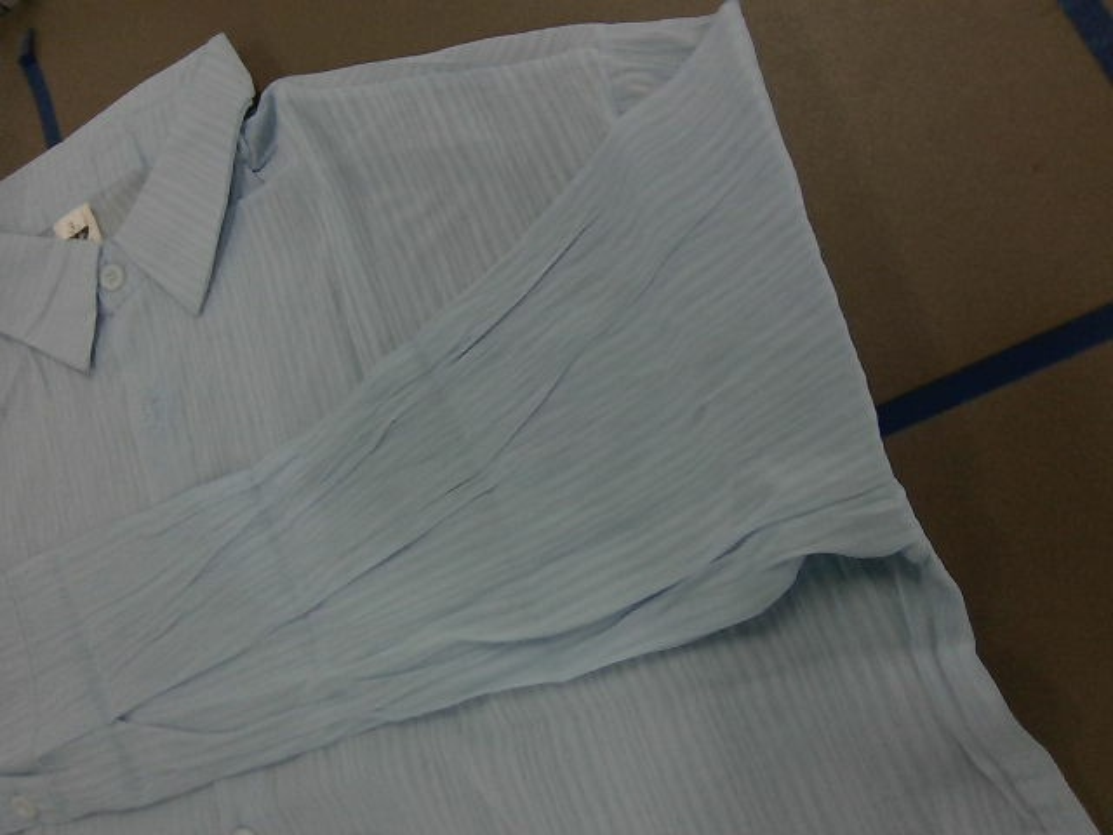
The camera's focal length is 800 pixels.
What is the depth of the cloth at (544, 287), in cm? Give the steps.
Real span ≈ 25.5 cm
Endpoints: (544, 33), (544, 710)
Apparent span = 710 − 33 = 677 px
Distance = focal length × real span / apparent span = 800 × 25.5 / 677 = 30.1 cm
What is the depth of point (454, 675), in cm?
29.4
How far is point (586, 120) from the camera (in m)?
0.30
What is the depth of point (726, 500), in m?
0.26
